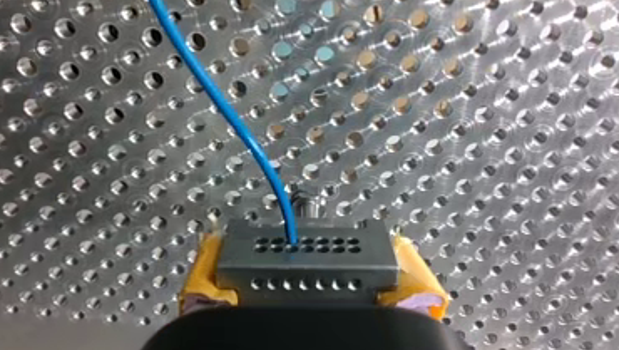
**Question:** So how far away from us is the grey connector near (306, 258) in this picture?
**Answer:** 11.7cm

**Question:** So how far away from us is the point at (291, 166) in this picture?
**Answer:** 26.3cm

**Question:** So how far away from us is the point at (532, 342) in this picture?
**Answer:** 31.5cm

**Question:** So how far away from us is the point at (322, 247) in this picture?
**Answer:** 12.1cm

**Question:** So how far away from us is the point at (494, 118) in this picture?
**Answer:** 25.1cm

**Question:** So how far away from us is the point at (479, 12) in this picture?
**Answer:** 23.0cm

